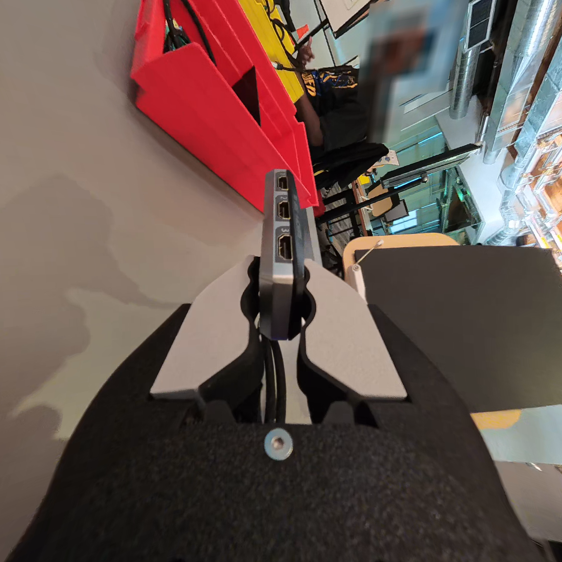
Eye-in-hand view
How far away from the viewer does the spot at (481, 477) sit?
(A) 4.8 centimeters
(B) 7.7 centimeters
(A) 4.8 centimeters

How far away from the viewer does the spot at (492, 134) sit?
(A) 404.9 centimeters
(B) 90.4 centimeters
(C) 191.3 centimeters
(A) 404.9 centimeters

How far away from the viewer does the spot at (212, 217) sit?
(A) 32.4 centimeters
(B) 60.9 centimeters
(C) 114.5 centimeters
(A) 32.4 centimeters

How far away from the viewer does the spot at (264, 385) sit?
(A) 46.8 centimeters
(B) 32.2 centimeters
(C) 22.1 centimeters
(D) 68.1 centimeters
(B) 32.2 centimeters

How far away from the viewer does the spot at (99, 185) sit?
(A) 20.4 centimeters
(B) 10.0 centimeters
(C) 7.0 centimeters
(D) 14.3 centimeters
(A) 20.4 centimeters

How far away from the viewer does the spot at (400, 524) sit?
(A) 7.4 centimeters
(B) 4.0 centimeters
(B) 4.0 centimeters

